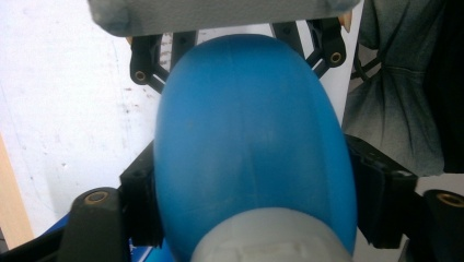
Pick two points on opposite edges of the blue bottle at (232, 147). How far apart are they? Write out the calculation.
Physical size ≈ 5.6 cm
Endpoints: (154, 147), (346, 147)
Size in pixels = 346 - 154 = 192 px
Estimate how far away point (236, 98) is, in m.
0.066
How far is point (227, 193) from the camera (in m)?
0.060
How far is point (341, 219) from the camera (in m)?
0.063
